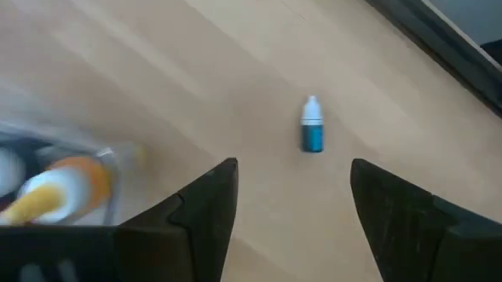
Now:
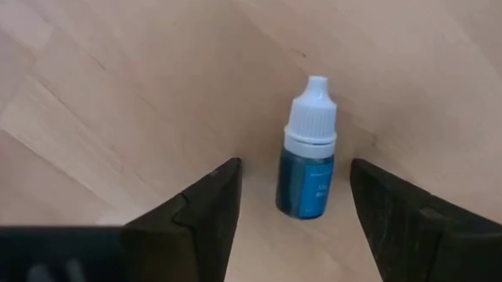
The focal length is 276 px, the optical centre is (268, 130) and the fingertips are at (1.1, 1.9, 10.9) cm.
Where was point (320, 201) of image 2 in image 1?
[320, 143]
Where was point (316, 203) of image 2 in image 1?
[319, 144]
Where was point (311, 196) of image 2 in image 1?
[316, 141]
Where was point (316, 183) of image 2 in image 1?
[317, 135]
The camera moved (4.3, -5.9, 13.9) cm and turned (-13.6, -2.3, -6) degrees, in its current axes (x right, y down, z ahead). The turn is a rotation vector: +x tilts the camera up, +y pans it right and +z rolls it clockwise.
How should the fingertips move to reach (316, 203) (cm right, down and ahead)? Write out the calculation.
Same point in image 1: (319, 144)
Lens distortion: small
Without the rotation = (319, 144) rotated by (13.6, 2.3, 6) degrees = (333, 84)
Parallax in y = 84 − 203 = -119 px
Pixels from centre = 84 − 130 = -46 px
Depth = (focal length × move down − pixels from centre × move ahead) ÷ parallax = (276 × (-5.9) − (-46) × 13.9) ÷ (-119) = (-1628.4 − (-639.4)) ÷ (-119) = -989 ÷ (-119) = 8.3 cm
Right of the camera = (x − centre x) × depth ÷ focal length = (316 − 268) × 8.3 ÷ 276 = 1.4 cm
Down from the camera = (y − centre y) × depth ÷ focal length = (203 − 130) × 8.3 ÷ 276 = 2.2 cm
From the fingertips = (right, down, depth) − fingertips = (1.4, 2.2, 8.3) − (1.1, 1.9, 10.9) = (0.3, 0.3, -2.6) cm
Between the fingers? maybe
